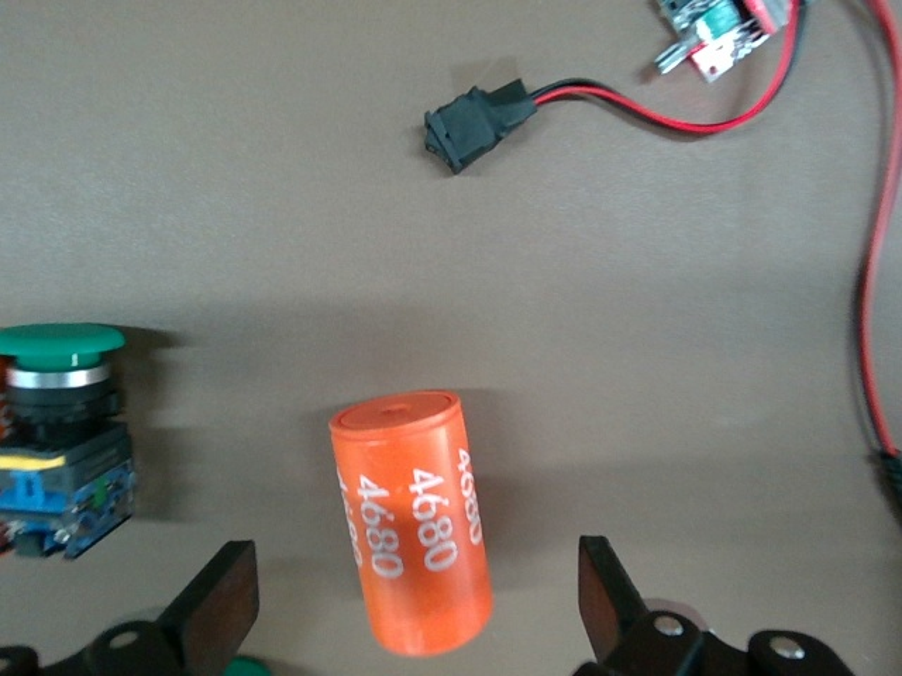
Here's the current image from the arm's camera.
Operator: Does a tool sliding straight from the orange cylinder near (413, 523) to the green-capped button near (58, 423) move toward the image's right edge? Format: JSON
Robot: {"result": "no"}
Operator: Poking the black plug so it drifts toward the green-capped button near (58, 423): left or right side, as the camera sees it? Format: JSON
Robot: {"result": "right"}
